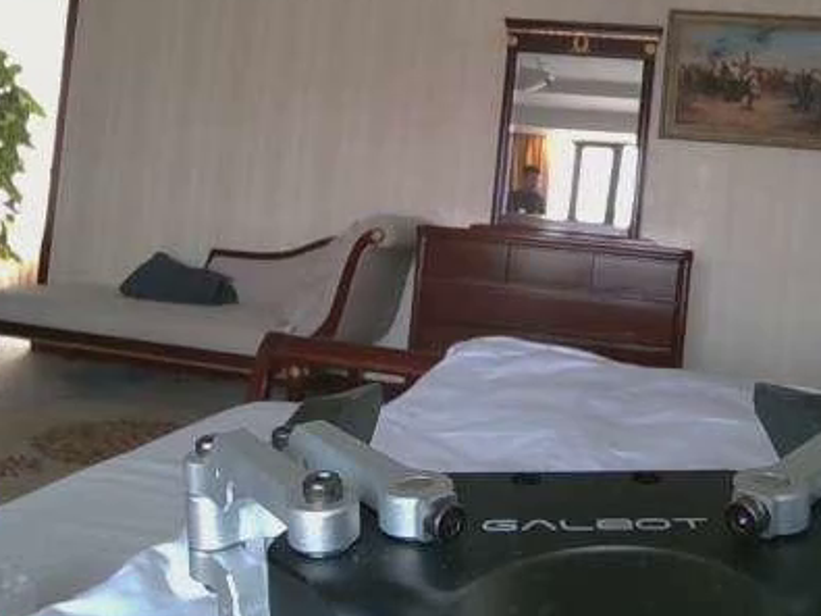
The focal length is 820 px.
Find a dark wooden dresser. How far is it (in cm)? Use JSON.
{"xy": [607, 296], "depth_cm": 323.7}
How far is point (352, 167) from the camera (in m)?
3.860
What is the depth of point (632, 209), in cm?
362.9
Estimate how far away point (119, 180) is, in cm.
403.3
